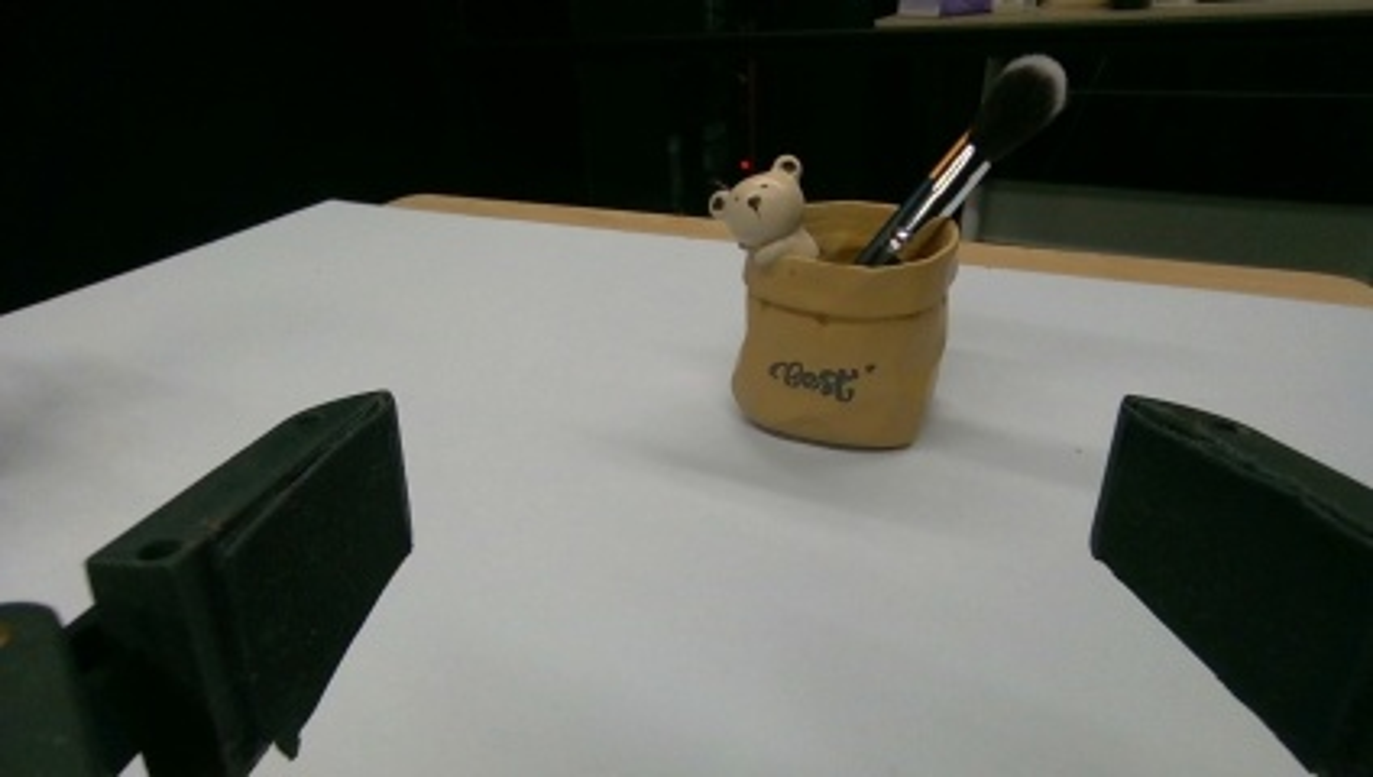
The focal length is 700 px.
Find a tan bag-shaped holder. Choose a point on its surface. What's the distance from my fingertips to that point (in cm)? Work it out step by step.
Where the fingertips would meet: at (739, 441), depth ≈ 11.2 cm
Tan bag-shaped holder: at (837, 370), depth ≈ 25.5 cm
Ahead = object depth - fingertip depth = 25.5 - 11.2 = 14.3 cm
Right of the fingertips ≈ 4.7 cm
Down from the fingertips ≈ -1.5 cm
Distance = √(ahead² + right² + down²) = √(14.3² + 4.7² + (-1.5)²) = 15.1 cm
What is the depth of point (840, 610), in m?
0.209
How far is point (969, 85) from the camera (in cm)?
152.1
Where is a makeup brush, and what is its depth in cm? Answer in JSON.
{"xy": [1028, 95], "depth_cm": 23.9}
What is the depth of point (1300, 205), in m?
1.319
